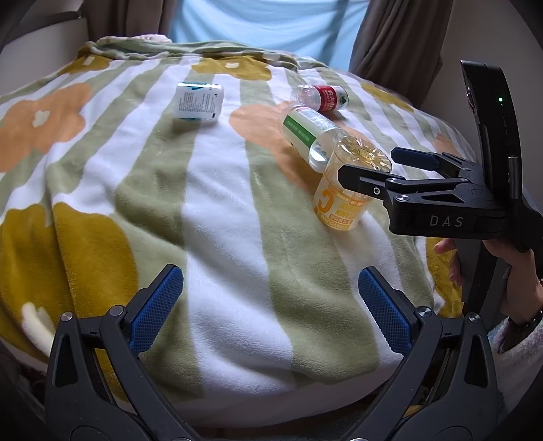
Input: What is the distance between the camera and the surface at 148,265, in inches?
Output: about 4.7 in
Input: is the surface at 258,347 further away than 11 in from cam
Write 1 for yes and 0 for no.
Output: 0
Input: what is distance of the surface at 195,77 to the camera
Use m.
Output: about 0.425 m
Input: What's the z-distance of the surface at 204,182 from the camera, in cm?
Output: about 20.0 cm
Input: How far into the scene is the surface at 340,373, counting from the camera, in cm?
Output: about 11.3 cm
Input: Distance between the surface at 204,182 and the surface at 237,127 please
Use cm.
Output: about 14.9 cm
